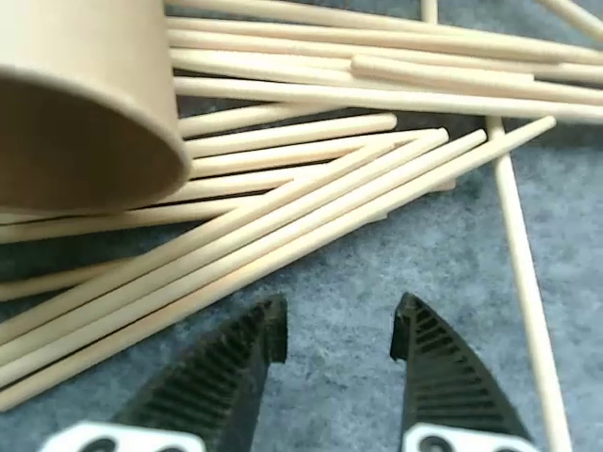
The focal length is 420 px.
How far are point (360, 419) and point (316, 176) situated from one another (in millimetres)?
77

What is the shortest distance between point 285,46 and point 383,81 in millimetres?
35

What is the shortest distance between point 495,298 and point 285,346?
0.071m

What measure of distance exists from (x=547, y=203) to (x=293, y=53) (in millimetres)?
101

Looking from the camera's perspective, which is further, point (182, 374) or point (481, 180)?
point (481, 180)

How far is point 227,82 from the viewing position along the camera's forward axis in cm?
13.8

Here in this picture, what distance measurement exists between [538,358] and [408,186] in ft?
0.210

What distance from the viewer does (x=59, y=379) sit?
124 millimetres

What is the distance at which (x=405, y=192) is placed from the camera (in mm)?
139

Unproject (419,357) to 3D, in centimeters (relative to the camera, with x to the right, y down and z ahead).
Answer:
(2.5, 3.0, 9.9)

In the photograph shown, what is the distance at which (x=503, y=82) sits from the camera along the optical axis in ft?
0.469

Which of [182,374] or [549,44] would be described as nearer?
[182,374]

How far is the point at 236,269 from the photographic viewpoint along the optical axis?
13.1 cm

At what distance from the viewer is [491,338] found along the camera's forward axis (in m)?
0.139

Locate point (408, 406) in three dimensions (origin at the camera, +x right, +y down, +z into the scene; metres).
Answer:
(0.019, 0.036, 0.084)

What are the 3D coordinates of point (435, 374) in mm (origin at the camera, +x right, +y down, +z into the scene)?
(27, 32, 93)

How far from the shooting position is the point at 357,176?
0.139m

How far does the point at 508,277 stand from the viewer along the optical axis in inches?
5.61

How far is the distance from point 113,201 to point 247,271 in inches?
1.68

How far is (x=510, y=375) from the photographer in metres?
0.138

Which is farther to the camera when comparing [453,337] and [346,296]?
[346,296]
